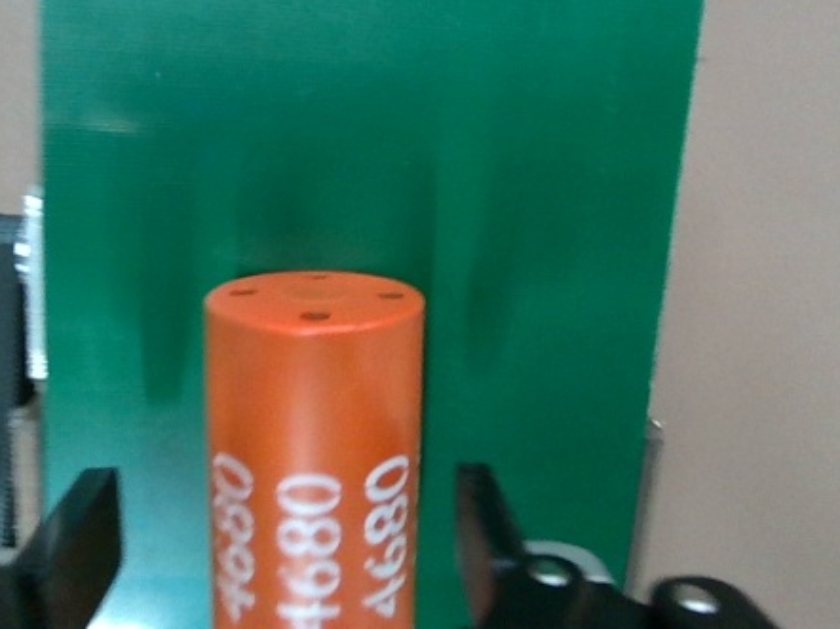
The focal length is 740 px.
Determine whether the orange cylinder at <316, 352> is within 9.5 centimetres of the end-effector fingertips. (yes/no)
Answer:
yes
